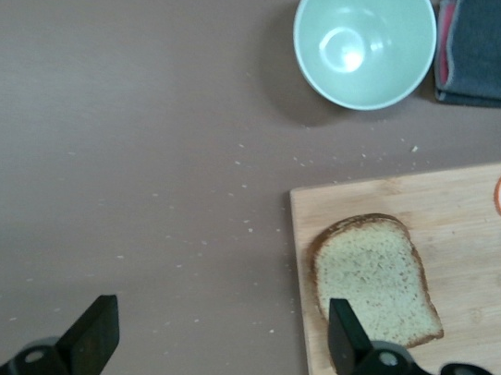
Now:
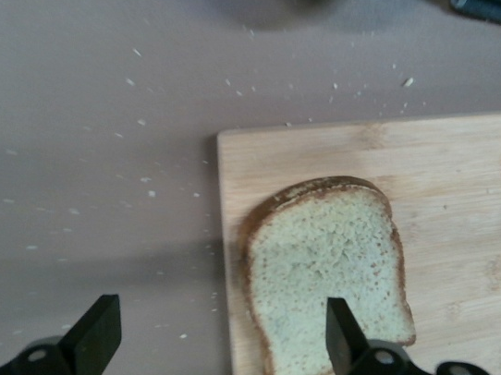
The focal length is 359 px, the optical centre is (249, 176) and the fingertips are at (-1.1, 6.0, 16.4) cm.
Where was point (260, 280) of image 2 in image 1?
[323, 283]
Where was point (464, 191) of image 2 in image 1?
[466, 221]
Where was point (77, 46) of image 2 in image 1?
[208, 145]
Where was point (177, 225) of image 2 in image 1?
[267, 251]
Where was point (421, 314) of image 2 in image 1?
[448, 317]
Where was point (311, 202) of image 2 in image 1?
[353, 230]
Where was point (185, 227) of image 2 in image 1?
[272, 252]
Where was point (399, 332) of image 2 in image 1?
[429, 326]
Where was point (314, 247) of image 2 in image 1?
[358, 261]
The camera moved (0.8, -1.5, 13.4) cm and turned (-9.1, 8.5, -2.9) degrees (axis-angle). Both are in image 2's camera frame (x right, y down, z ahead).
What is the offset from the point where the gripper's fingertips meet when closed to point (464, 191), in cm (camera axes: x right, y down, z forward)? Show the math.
Same point in image 1: (466, 221)
Lens distortion: small
Without the rotation = (466, 221) rotated by (9.1, -8.5, 2.9) degrees = (396, 171)
Parallax in x = 396 - 464 = -68 px
Pixels from centre = 396 - 249 = 147 px
Depth = (focal length · move right - pixels from centre · move ahead) / parallax = (359 · 0.8 - 147 · 13.4) / (-68) = (287.2 - 1969.8) / (-68) = -1682.6 / (-68) = 24.7 cm
Right of the camera = (x - centre x) · depth / focal length = (464 - 249) · 24.7 / 359 = 14.8 cm
Down from the camera = (y - centre y) · depth / focal length = (191 - 176) · 24.7 / 359 = 1.0 cm
Offset = (right, down, depth) - fingertips = (14.8, 1.0, 24.7) - (-1.1, 6.0, 16.4) = (15.9, -5.0, 8.3) cm
Between the fingers? no
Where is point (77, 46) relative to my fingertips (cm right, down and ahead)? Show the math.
Same point in image 1: (208, 145)
Lens distortion: small
Without the rotation = (208, 145) rotated by (9.1, -8.5, 2.9) degrees = (154, 81)
Parallax in x = 154 - 77 = 77 px
Pixels from centre = 154 - 249 = -95 px
Depth = (focal length · move right - pixels from centre · move ahead) / parallax = (359 · 0.8 - (-95) · 13.4) / 77 = (287.2 - (-1273)) / 77 = 1560.2 / 77 = 20.3 cm
Right of the camera ≈ -9.9 cm
Down from the camera ≈ -7.4 cm
Offset = (right, down, depth) - fingertips = (-9.9, -7.4, 20.3) - (-1.1, 6.0, 16.4) = (-8.8, -13.4, 3.9) cm
Between the fingers? no
